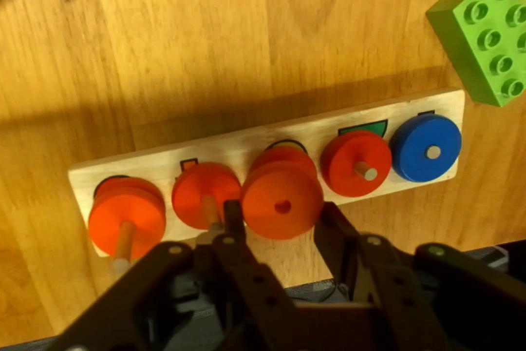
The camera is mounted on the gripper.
Compared to 90 mm, is the blue token at (425,143) wider? True or false?
false

what depth is the shorter-pegged orange-red disc at (208,179) at
(in mm) Use a full sentence.
The range from the camera to the shorter-pegged orange-red disc at (208,179) is 174 mm.

